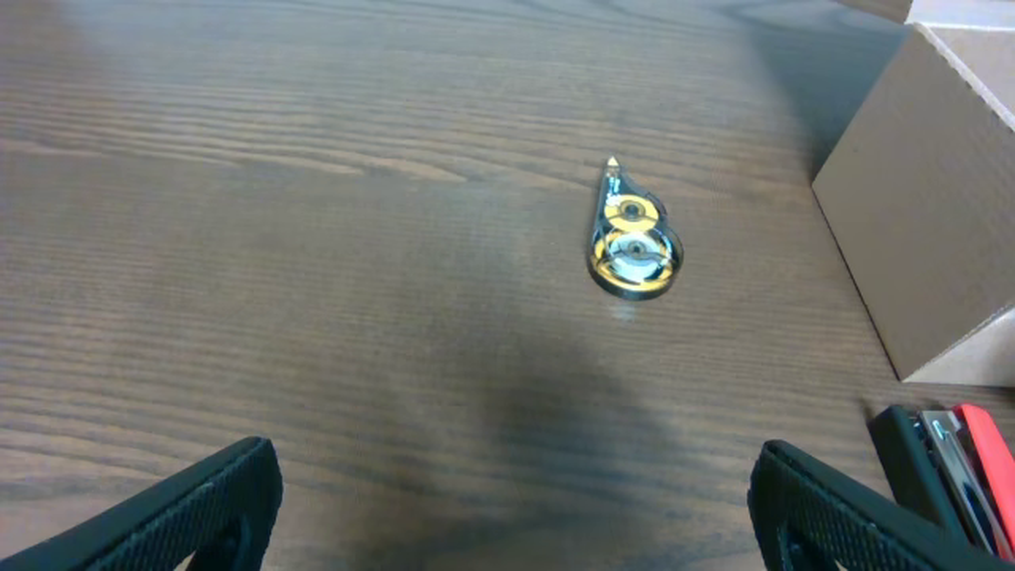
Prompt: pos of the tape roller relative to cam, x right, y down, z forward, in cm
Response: (6.2, -1.8, 25.8)

